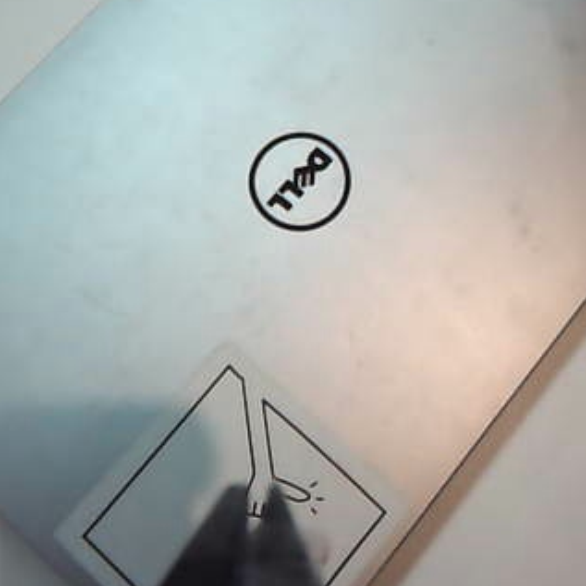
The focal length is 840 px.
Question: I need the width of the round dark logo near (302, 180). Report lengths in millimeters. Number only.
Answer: 39

